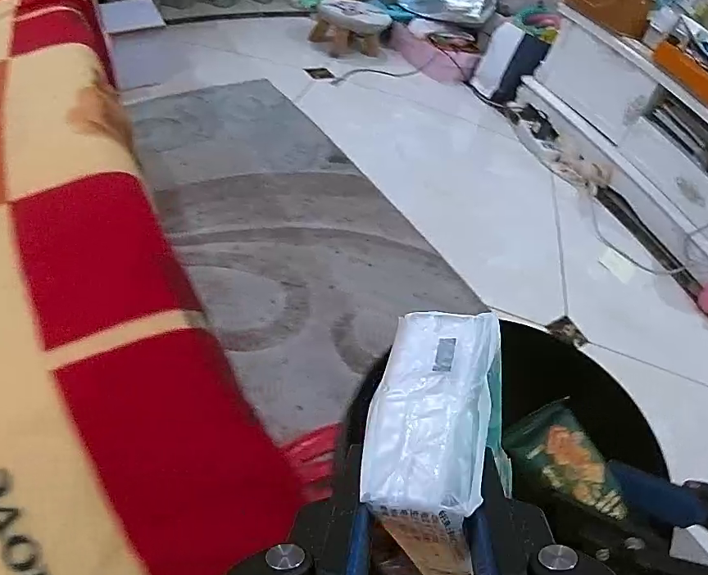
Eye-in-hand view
pixel (622,192) depth value (cm):
139.7
distance from camera to the black trash bin at (590,398) (cm):
29.8
the TV stand at (688,152) range from camera (cm):
121.1
more remote of pixel (498,113) and the grey rug at (279,234):
pixel (498,113)
